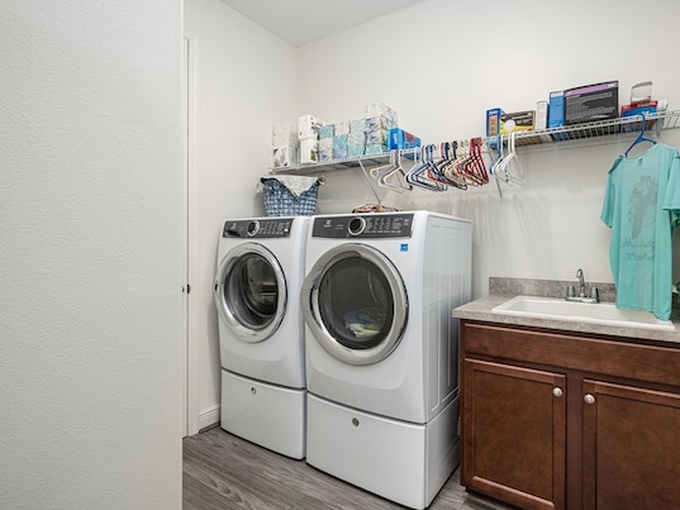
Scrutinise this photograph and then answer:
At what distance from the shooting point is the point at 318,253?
2.02 m

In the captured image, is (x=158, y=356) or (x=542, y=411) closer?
(x=158, y=356)

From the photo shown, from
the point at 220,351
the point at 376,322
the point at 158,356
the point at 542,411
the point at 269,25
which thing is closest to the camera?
the point at 158,356

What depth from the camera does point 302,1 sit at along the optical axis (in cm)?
264

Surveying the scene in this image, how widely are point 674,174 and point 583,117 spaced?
1.55 feet

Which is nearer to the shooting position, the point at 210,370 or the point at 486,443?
the point at 486,443

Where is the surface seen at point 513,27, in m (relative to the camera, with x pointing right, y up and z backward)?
(1.00, 1.31, -2.27)

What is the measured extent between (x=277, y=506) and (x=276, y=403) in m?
0.53

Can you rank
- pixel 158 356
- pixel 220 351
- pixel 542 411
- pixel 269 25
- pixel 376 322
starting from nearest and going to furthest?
pixel 158 356 < pixel 542 411 < pixel 376 322 < pixel 220 351 < pixel 269 25

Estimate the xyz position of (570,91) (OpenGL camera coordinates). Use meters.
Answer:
(1.11, 0.79, -1.90)

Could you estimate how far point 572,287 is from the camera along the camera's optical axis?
2.03m

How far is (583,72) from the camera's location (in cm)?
207

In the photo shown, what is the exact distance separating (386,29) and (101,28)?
2.45 m

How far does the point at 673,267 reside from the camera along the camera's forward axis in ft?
5.56

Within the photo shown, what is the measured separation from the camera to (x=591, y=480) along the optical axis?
4.84 feet

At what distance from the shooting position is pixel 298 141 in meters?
2.91

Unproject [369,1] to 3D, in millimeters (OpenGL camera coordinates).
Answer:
(194, 1669, -2640)

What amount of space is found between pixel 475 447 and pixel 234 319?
1460mm

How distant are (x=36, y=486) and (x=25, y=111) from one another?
0.61 meters

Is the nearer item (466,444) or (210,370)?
(466,444)

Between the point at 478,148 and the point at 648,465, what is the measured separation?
1.48 metres

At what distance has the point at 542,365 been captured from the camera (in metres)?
1.58

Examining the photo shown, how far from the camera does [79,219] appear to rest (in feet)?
2.36
